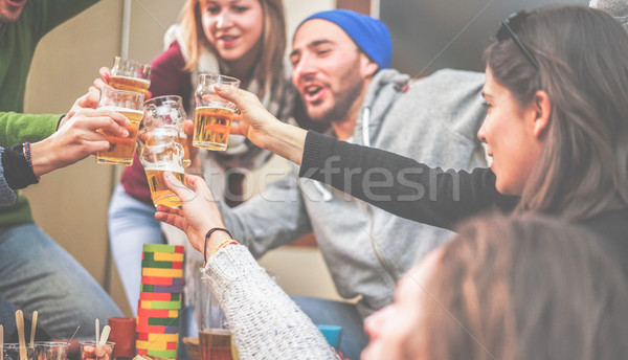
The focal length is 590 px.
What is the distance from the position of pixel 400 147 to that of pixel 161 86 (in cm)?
75

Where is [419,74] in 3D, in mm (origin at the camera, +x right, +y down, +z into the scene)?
(296, -296, 1670)

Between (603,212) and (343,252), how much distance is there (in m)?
0.90

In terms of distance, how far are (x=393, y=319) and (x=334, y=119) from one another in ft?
4.16

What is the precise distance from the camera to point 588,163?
0.92 meters

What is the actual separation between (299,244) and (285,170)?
0.78 ft

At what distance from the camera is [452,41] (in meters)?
1.57

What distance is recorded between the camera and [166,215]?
1.04m

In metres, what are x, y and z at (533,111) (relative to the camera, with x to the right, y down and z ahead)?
(0.36, -0.11, 0.98)

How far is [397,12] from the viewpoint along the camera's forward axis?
171 centimetres

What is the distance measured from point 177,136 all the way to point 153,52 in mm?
842

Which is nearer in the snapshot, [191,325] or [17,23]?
[17,23]

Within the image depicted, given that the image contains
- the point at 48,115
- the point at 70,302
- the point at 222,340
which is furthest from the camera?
the point at 70,302

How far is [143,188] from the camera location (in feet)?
5.87

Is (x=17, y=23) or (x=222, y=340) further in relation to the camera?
(x=17, y=23)

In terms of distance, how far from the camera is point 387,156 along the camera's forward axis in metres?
1.16

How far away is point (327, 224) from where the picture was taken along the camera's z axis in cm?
172

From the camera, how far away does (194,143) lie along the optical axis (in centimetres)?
112

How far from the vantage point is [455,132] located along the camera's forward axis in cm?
150

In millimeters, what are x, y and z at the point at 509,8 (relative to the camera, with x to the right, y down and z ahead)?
(426, -373, 1295)

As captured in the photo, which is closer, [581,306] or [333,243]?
[581,306]

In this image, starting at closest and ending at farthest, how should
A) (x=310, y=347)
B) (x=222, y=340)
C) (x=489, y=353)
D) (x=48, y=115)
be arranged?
(x=489, y=353) < (x=310, y=347) < (x=222, y=340) < (x=48, y=115)

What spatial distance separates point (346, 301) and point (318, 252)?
18cm
